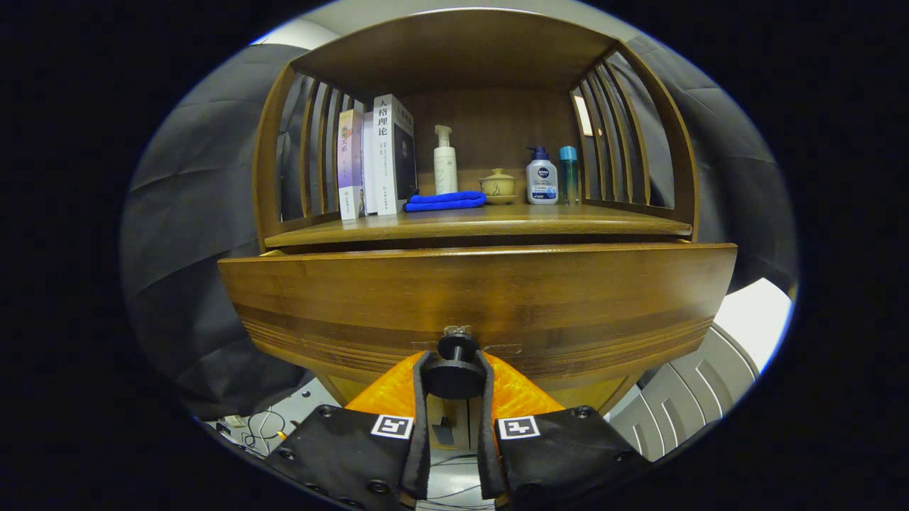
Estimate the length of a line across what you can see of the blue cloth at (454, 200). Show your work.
Actual size ≈ 13.2 cm
Edges: (406, 204), (485, 198)
Size in pixels = √((485 - 406)² + (204 - 198)²) = 79 px
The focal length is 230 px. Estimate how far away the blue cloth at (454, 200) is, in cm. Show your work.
Depth = focal length · actual size / size in pixels = 230 · 13.2 / 79 = 38.4 cm
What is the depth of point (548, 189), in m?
0.410
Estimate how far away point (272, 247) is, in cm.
23.2
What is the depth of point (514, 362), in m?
0.153
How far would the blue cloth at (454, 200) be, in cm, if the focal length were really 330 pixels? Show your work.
Depth = focal length · actual size / size in pixels = 330 · 13.2 / 79 = 55.1 cm
